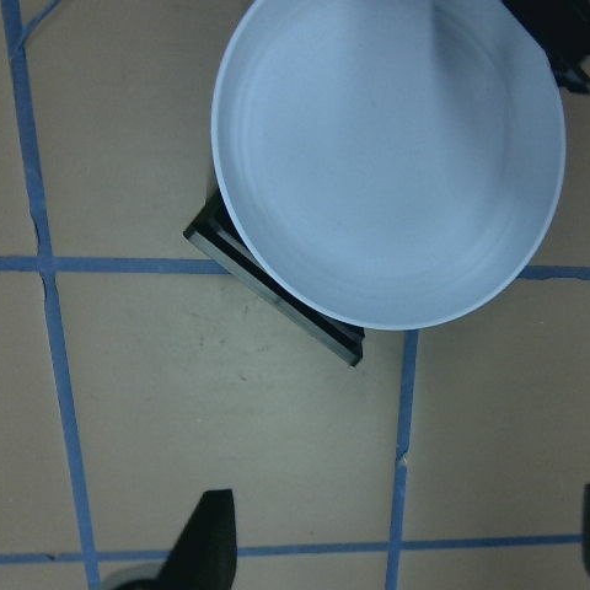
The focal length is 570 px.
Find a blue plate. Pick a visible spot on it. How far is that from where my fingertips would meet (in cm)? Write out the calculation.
Where the fingertips would meet: at (403, 501), depth ≈ 16.0 cm
Blue plate: at (386, 160), depth ≈ 33.3 cm
Forward = object depth - fingertip depth = 33.3 - 16.0 = 17.3 cm
Right of the fingertips ≈ 0.3 cm
Down from the fingertips ≈ -13.7 cm
Straight-line distance = sqrt(forward^2 + right^2 + down^2) = sqrt(17.3^2 + 0.3^2 + (-13.7)^2) = 22.1 cm
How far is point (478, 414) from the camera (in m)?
0.41
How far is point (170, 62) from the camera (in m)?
0.31
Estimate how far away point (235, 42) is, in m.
0.27
